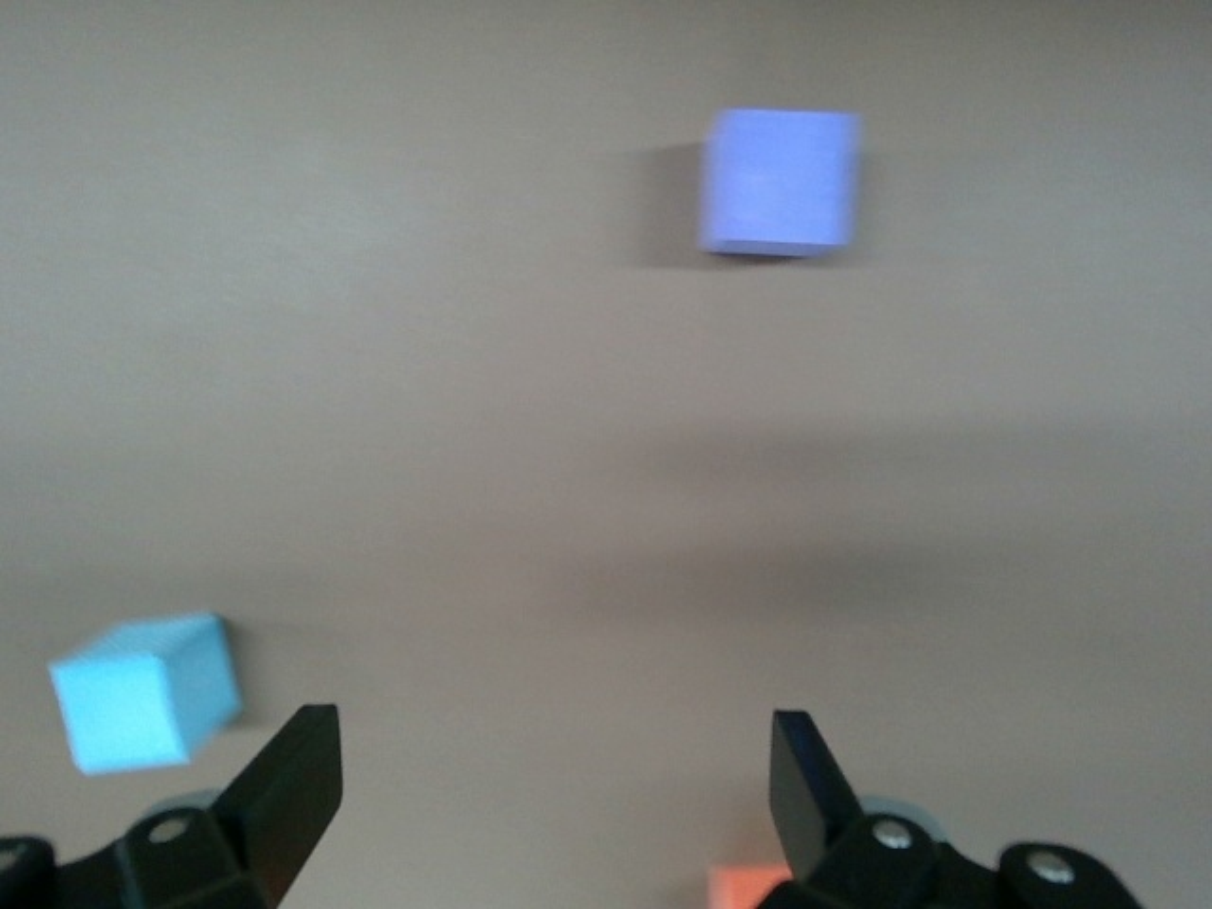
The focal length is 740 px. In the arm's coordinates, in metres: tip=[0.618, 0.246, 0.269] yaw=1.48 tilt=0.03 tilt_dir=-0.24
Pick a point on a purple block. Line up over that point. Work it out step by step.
Purple block: pixel (779, 180)
Where the gripper would land: (590, 490)
Error right in the picture ≈ 0.095 m
Error up in the picture ≈ 0.161 m
Picture right, in the arm's axes = (cos(yaw), sin(yaw)) = (cos(1.48), sin(1.48)) = (0.091, 0.996)
Picture up, in the arm's axes = (-sin(yaw), cos(yaw)) = (-0.996, 0.091)
Move = error right × picture right + error up × picture up = 0.095 × (0.091, 0.996) + 0.161 × (-0.996, 0.091) = (-0.152, 0.109) m
Goal = tip + move = (0.618, 0.246) + (-0.152, 0.109) = (0.466, 0.355) m
Distance to move = √((-0.152)² + 0.109²) = 0.187 m
Lined up before the move (within 0.02 m)? 0.187 ≥ 0.02, so no
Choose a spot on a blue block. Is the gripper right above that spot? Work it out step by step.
Blue block: pixel (146, 692)
Where the gripper would land: (590, 490)
Error right in the picture ≈ -0.237 m
Error up in the picture ≈ -0.094 m
Picture right, in the arm's axes = (cos(yaw), sin(yaw)) = (cos(1.48), sin(1.48)) = (0.091, 0.996)
Picture up, in the arm's axes = (-sin(yaw), cos(yaw)) = (-0.996, 0.091)
Move = error right × picture right + error up × picture up = -0.237 × (0.091, 0.996) + (-0.094) × (-0.996, 0.091) = (0.072, -0.245) m
Goal = tip + move = (0.618, 0.246) + (0.072, -0.245) = (0.690, 0.001) m
Distance to move = √(0.072² + (-0.245)²) = 0.255 m
Lined up (within 0.02 m)? 0.255 ≥ 0.02, so no
